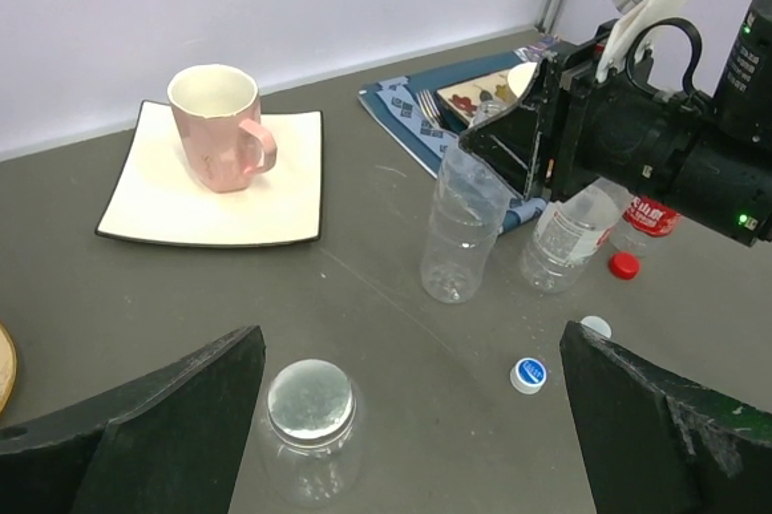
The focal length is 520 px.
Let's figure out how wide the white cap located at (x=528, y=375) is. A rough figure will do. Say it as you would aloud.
three centimetres

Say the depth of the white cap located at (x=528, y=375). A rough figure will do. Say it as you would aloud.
forty-seven centimetres

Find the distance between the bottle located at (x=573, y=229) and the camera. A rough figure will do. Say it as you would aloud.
forty-seven centimetres

